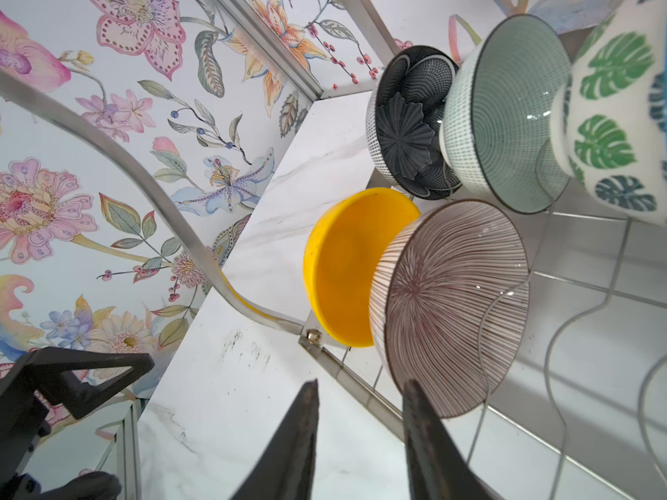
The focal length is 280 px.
(1) The pale mint bowl located at column 507, row 113 would end up on which side, right or left, if the picture were turned through 360°?
Solution: right
(2) Should a rope on the pinkish-brown ribbed ceramic bowl located at column 447, row 303 be pulled rightwards to centre it in the frame?
Solution: no
(3) Were the photo reflected across its vertical midline, where would the pinkish-brown ribbed ceramic bowl located at column 447, row 303 end up, right or left?
Solution: left
